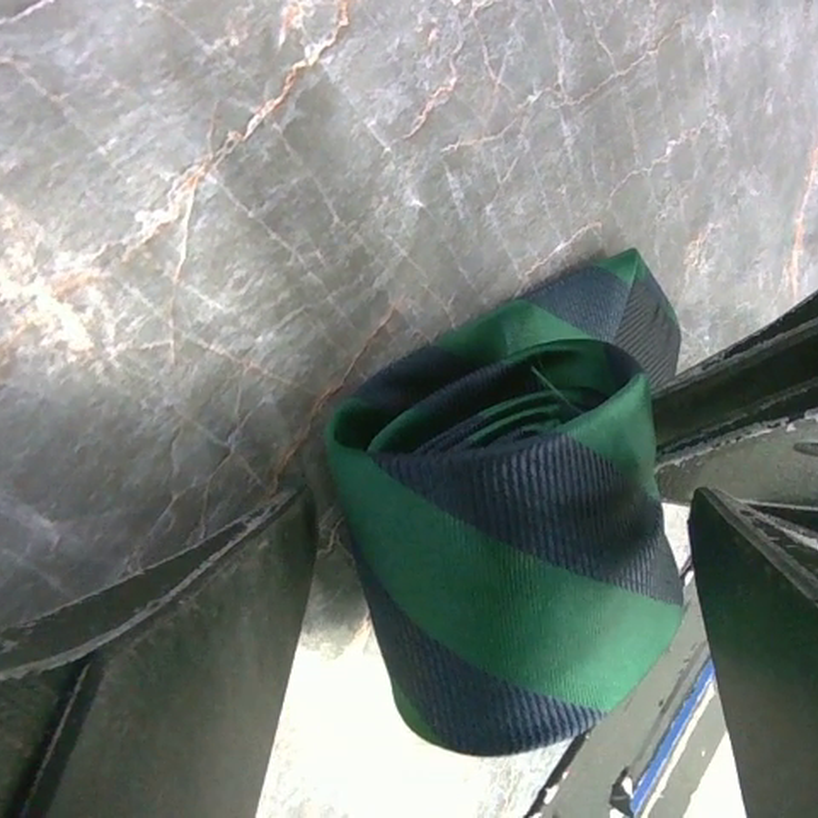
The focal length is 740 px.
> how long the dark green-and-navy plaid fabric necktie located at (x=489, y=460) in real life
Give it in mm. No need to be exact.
95 mm
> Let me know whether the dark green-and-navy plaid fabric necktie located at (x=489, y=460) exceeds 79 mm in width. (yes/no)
No
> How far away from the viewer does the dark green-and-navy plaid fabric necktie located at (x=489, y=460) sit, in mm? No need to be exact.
119 mm
